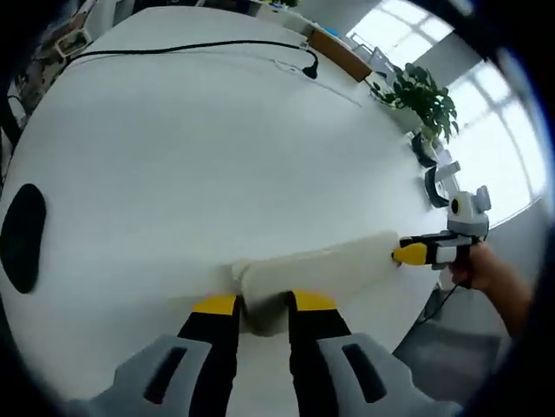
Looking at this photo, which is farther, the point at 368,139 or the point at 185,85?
the point at 368,139

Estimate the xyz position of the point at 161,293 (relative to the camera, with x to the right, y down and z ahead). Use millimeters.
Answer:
(-82, 61, 110)

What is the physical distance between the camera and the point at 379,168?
32.7 cm

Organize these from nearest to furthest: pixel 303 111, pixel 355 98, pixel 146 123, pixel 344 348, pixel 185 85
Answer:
pixel 344 348 → pixel 146 123 → pixel 185 85 → pixel 303 111 → pixel 355 98

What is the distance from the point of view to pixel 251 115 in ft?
0.68

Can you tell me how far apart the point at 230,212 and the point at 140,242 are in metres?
0.08

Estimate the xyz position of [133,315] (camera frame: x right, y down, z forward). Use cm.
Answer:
(-10.4, 7.9, 9.1)

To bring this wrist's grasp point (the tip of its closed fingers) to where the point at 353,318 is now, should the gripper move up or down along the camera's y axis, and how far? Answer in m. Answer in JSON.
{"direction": "down", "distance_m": 0.079}

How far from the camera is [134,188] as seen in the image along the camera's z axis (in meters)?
0.12

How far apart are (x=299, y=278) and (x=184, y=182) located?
0.404 feet

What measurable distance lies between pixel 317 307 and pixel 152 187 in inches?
5.96

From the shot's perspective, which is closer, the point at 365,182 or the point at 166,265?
the point at 166,265

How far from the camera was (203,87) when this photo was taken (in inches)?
7.52

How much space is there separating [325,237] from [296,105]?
0.21m

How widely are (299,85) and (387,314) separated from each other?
1.419ft

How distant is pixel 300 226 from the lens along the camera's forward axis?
18.5 cm

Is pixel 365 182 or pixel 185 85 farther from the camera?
pixel 365 182

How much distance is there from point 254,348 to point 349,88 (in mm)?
670

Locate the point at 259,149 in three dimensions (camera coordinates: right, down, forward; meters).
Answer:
(-0.013, -0.067, 0.194)

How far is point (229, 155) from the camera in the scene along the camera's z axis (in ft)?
0.57

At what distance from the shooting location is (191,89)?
0.594ft

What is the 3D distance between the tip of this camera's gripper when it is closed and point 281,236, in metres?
0.06

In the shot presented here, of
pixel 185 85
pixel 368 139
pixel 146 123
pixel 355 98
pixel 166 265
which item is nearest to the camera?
pixel 166 265

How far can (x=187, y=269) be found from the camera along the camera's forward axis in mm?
125

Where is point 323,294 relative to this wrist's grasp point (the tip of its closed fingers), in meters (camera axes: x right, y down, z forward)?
(0.043, 0.015, 0.007)

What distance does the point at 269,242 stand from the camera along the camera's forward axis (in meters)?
0.16

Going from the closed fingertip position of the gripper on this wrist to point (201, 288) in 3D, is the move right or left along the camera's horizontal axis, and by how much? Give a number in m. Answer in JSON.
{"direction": "left", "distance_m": 0.051}
